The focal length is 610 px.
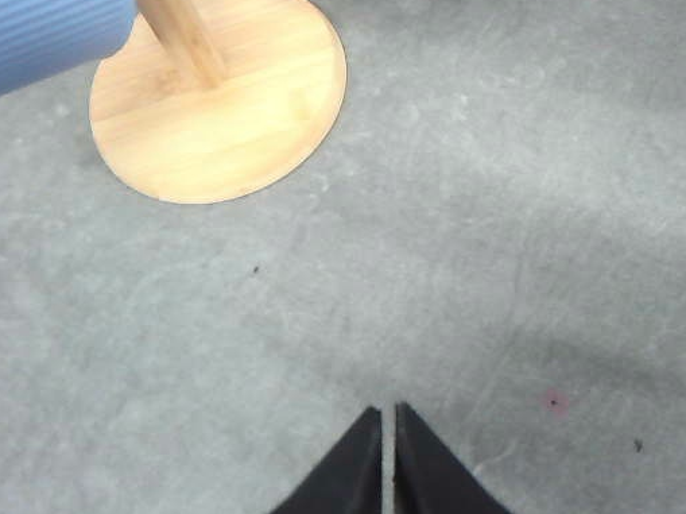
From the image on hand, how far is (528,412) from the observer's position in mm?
259

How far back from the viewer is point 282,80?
0.342 m

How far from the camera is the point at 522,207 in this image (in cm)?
29.8

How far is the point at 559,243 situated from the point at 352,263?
0.101 m

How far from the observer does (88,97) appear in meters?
0.384

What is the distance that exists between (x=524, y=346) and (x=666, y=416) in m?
0.064

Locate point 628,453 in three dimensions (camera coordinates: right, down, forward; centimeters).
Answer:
(11.9, 8.2, 24.4)

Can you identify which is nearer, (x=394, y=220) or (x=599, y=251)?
(x=599, y=251)

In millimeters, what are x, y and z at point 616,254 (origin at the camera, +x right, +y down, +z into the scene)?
(128, -1, 279)

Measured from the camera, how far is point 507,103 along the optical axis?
325 mm

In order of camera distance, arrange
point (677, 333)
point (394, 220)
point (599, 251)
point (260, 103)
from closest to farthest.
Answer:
point (677, 333) < point (599, 251) < point (394, 220) < point (260, 103)

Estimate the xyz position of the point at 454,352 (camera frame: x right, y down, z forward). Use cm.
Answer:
(5.1, 4.4, 27.6)

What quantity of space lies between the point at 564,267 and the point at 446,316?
0.197 ft

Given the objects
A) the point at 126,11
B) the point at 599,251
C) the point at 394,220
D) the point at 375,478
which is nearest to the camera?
the point at 375,478

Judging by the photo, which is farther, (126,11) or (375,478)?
(126,11)

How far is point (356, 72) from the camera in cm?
35.3

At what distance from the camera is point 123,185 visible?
0.353 m

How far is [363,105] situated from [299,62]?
0.042 metres

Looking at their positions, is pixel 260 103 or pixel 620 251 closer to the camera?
pixel 620 251

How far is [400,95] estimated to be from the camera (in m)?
0.340

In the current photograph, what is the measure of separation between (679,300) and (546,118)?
11.4 cm

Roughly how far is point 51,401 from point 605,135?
1.000ft

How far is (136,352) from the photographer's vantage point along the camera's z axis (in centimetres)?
30.9
